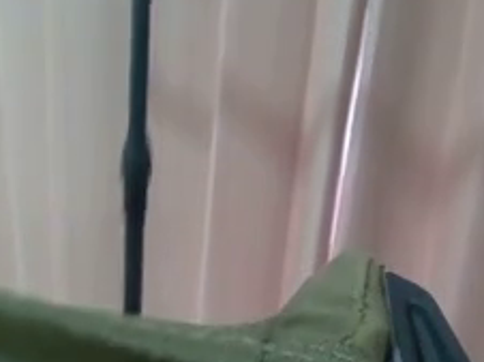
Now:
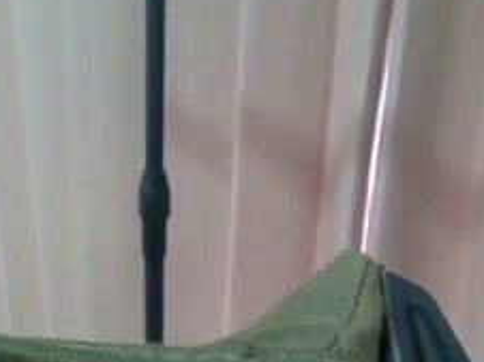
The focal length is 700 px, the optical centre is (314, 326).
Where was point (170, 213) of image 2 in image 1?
[151, 177]
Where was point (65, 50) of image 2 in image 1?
[45, 12]
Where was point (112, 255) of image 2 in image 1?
[88, 219]
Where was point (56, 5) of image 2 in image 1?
out of view
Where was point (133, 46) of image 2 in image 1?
[115, 11]
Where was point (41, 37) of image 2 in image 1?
out of view
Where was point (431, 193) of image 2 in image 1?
[402, 167]
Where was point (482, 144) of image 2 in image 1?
[453, 121]
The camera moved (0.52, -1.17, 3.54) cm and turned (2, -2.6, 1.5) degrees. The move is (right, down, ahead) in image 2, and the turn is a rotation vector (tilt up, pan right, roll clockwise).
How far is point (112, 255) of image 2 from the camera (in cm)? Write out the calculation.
Match in image 1: (88, 219)
Lens distortion: small
Corrected for the turn = (88, 219) rotated by (-2, 2.6, -1.5) degrees = (121, 251)
Disparity in x = 121 − 112 = 9 px, too small to triangulate
Depth ≈ 113.6 cm
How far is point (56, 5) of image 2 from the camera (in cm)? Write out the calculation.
Match in image 1: out of view, so can't triangulate
Depth ≈ 100.0 cm
